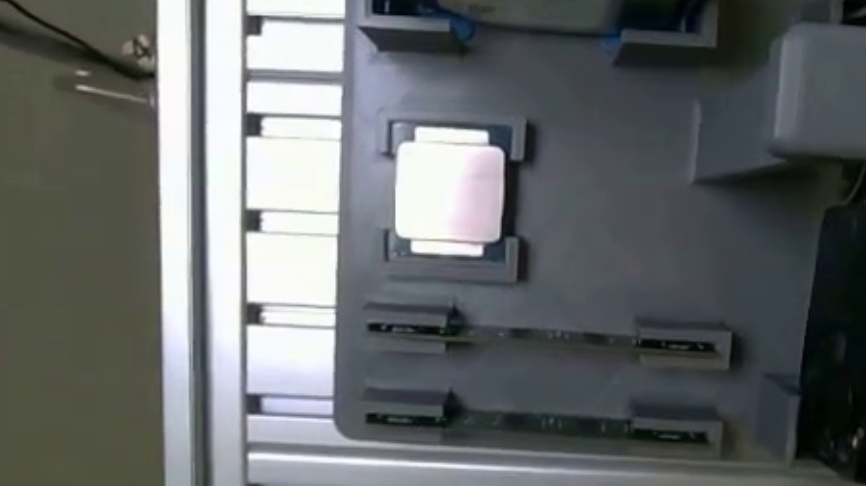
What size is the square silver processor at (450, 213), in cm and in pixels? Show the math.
True size ≈ 4.3 cm
Edge pixels: (450, 143), (450, 253)
Size in the image = 253 - 143 = 110 px
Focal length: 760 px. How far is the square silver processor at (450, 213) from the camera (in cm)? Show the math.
Distance = focal length * true size / size in the image = 760 * 4.3 / 110 = 29.7 cm
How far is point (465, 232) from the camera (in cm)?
30.0
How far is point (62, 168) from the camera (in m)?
1.164
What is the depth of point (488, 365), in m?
0.320
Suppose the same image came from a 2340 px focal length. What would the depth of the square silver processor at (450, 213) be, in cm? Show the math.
Distance = focal length * true size / size in the image = 2340 * 4.3 / 110 = 91.5 cm
